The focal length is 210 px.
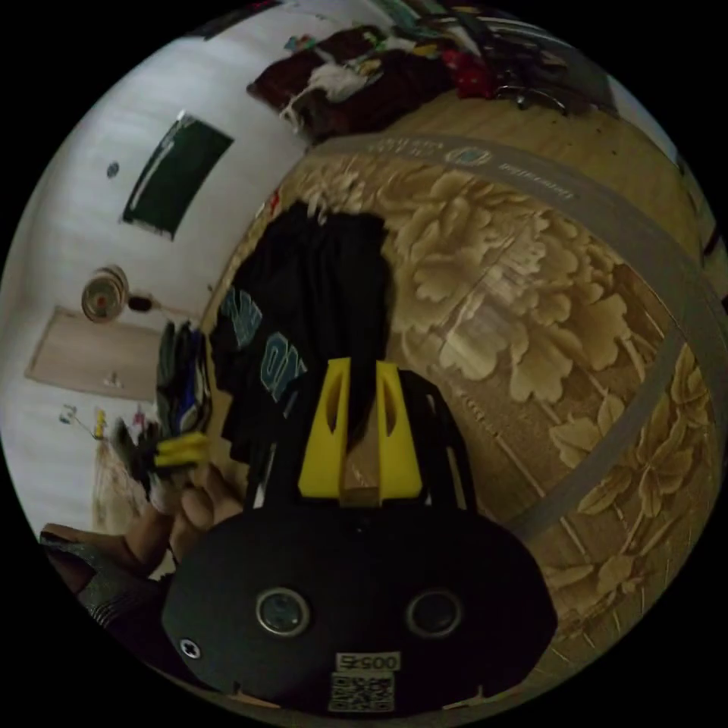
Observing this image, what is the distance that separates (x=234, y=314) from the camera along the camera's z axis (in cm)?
52.6

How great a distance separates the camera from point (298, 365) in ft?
0.984

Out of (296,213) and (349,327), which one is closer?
(349,327)

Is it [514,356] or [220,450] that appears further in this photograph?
[220,450]

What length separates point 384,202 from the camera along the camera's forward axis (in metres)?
0.294

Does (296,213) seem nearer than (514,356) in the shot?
No

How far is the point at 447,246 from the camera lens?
228mm

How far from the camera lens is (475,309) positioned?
0.205 m

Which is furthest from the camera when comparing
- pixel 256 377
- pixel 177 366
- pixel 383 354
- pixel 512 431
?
pixel 177 366

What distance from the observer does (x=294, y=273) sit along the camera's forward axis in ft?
1.088

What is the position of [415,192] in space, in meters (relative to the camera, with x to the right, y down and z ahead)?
(0.079, -0.278, 0.261)

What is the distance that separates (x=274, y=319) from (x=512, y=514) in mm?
448

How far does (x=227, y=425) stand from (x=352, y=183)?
0.618 m

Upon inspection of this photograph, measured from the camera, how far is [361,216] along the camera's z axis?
0.919ft

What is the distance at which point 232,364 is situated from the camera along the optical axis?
0.467 metres

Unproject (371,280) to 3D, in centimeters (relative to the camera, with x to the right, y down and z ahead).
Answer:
(0.8, -11.4, 26.0)

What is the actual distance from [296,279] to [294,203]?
0.996 feet

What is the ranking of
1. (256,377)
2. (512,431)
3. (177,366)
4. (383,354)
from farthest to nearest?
(177,366) → (256,377) → (383,354) → (512,431)

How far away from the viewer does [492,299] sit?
0.195 metres

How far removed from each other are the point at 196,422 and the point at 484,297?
845 mm

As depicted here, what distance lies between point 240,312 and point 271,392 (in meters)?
0.301

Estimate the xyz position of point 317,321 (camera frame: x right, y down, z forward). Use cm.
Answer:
(-6.9, -7.0, 29.8)

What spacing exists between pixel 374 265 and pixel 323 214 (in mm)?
215
